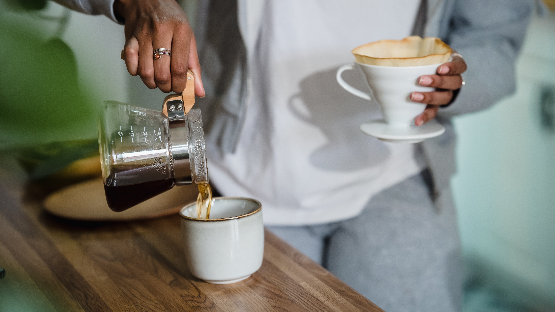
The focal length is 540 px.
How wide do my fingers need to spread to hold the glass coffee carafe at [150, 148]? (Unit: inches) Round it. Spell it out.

Four inches

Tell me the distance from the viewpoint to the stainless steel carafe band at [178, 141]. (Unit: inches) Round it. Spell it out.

Twenty-two inches

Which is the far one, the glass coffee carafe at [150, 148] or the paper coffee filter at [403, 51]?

The paper coffee filter

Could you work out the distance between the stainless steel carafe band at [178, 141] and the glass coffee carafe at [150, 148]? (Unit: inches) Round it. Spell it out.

One inch

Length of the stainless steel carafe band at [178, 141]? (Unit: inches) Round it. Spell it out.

Three inches

